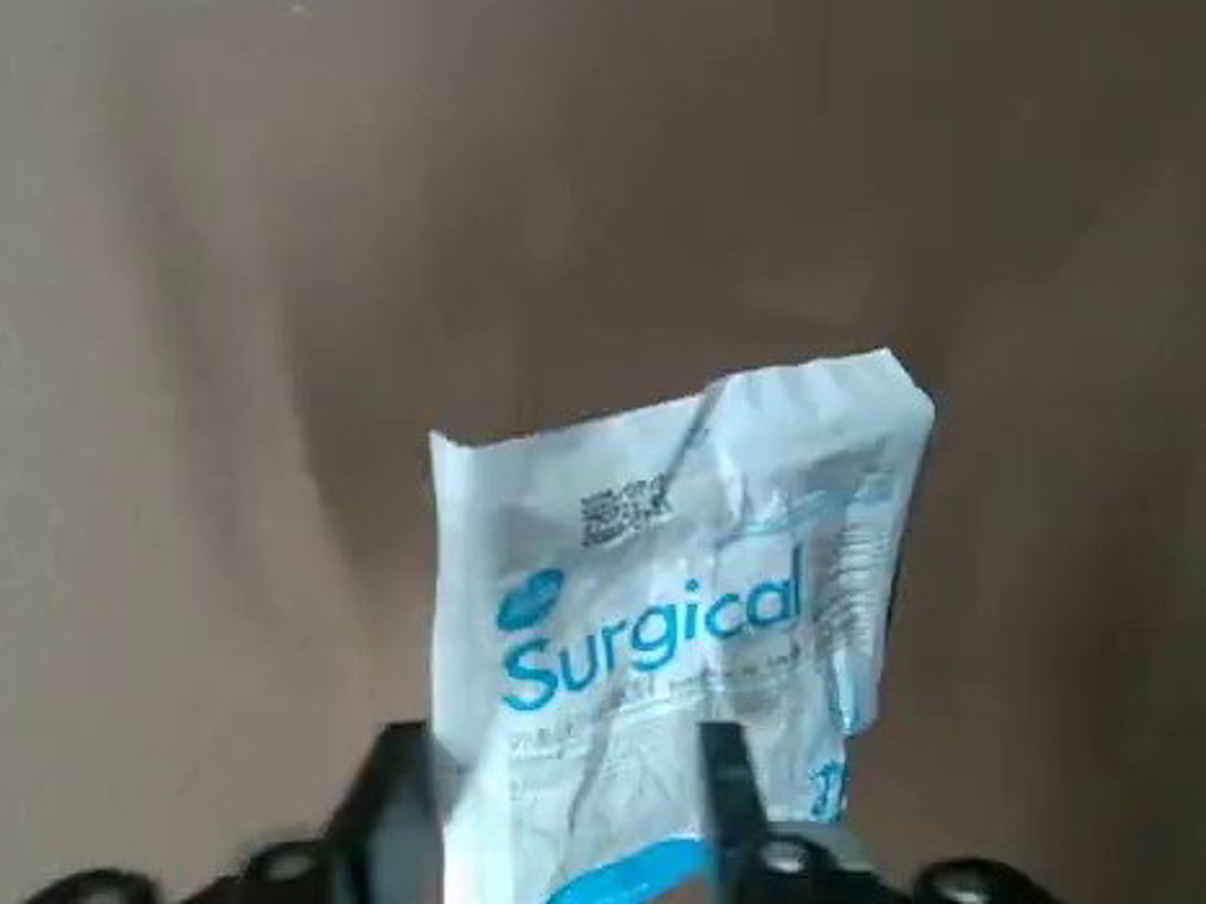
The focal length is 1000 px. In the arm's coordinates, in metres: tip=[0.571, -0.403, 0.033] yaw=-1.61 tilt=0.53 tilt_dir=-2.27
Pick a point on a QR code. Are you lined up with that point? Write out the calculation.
QR code: pixel (626, 512)
Going straight down, the gripper lands at: (570, 762)
Error right in the image ~ 0.005 m
Error up in the image ~ 0.049 m
Image right, in the arm's axes = (cos(yaw), sin(yaw)) = (cos(-1.61), sin(-1.61)) = (-0.039, -0.999)
Image up, in the arm's axes = (-sin(yaw), cos(yaw)) = (0.999, -0.039)
Move = error right * image right + error up * image up = 0.005 * (-0.039, -0.999) + 0.049 * (0.999, -0.039) = (0.049, -0.007) m
New position = tip + move = (0.571, -0.403) + (0.049, -0.007) = (0.620, -0.410) m
Length of the move = sqrt(0.049**2 + (-0.007)**2) = 0.049 m
Lined up (within 0.02 m)? 0.049 >= 0.02, so no
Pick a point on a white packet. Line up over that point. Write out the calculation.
White packet: pixel (677, 644)
Going straight down, the gripper lands at: (570, 762)
Error right in the image ~ 0.012 m
Error up in the image ~ 0.026 m
Image right, in the arm's axes = (cos(yaw), sin(yaw)) = (cos(-1.61), sin(-1.61)) = (-0.039, -0.999)
Image up, in the arm's axes = (-sin(yaw), cos(yaw)) = (0.999, -0.039)
Move = error right * image right + error up * image up = 0.012 * (-0.039, -0.999) + 0.026 * (0.999, -0.039) = (0.026, -0.013) m
New position = tip + move = (0.571, -0.403) + (0.026, -0.013) = (0.597, -0.416) m
Length of the move = sqrt(0.026**2 + (-0.013)**2) = 0.029 m
Lined up before moving (within 0.02 m)? 0.029 >= 0.02, so no
